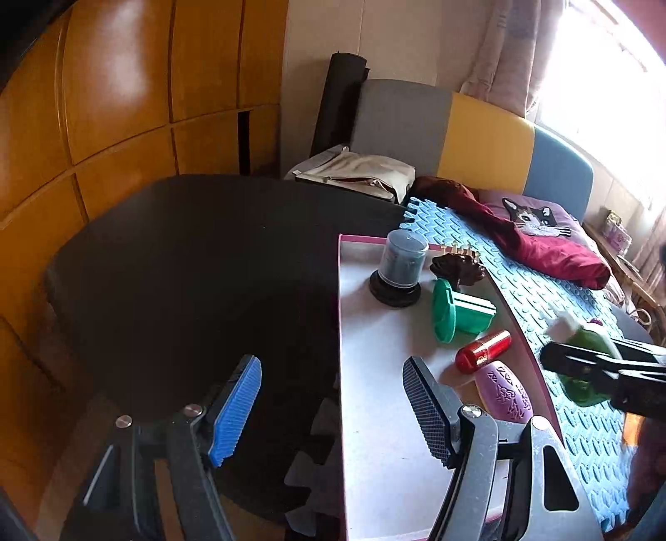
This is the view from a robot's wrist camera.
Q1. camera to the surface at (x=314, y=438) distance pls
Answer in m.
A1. approximately 0.165 m

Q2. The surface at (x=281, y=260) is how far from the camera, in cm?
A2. approximately 32.4 cm

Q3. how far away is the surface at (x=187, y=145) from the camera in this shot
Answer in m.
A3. approximately 0.716 m

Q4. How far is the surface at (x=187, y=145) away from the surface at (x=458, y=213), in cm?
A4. approximately 90.8 cm

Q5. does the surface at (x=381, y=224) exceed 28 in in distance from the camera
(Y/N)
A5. N

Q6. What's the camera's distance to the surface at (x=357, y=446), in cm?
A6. approximately 15.7 cm

